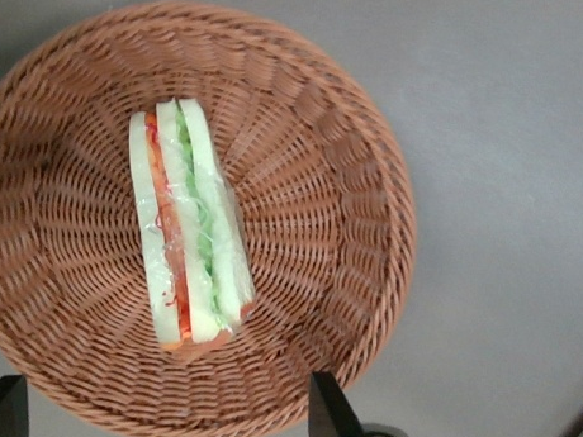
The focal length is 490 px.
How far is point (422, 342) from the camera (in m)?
0.375
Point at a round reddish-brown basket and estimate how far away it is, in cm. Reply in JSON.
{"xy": [47, 232], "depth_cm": 35.4}
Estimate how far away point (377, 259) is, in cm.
31.7
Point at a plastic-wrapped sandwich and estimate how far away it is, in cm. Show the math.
Position in the image: (197, 264)
Edge pixels: (140, 236), (238, 219)
Apparent size = sqrt((238 - 140)^2 + (236 - 219)^2) = 99 px
Physical size: about 5.5 cm
Distance from the camera = focal length * physical size / apparent size = 490 * 5.5 / 99 = 27.2 cm
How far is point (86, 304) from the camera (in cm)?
36.6
